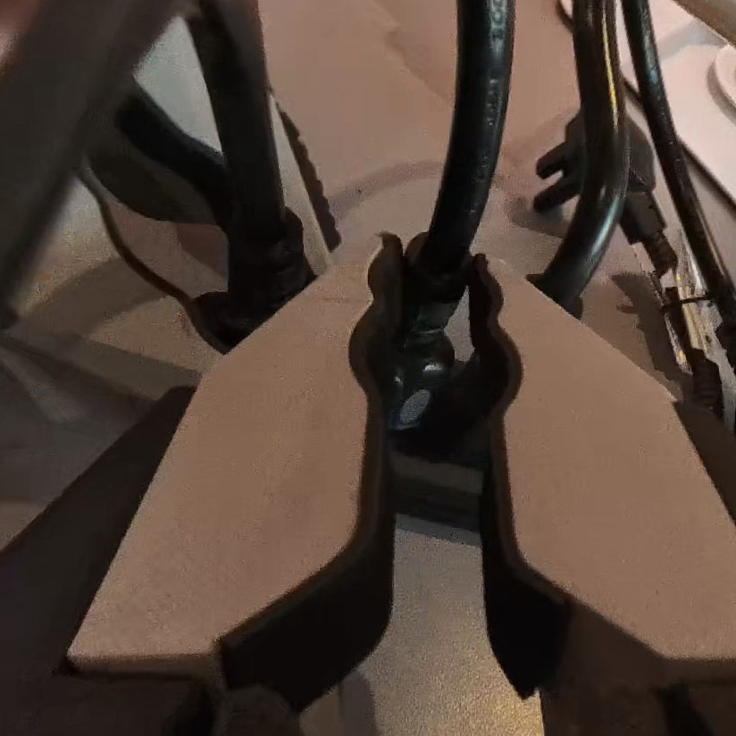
depth of the spot at [87, 257]
Give it in centimeters. -> 13.9
Between the spot at [374, 16] and the spot at [170, 682], which is nearer the lens? -> spot at [170, 682]
Depth-wise, which is further back, the spot at [415, 444] or the spot at [62, 330]? -> spot at [415, 444]
Could you tell me how far apart the spot at [374, 16] and the spot at [415, 444] really are, in centimeters? -> 23.5
